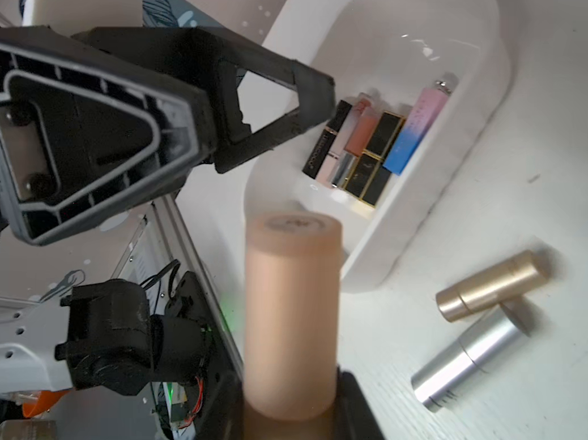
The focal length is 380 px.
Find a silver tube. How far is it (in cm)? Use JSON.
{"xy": [494, 332], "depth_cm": 22.1}
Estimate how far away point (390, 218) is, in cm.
25.8
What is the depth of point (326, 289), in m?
0.074
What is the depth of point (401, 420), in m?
0.262
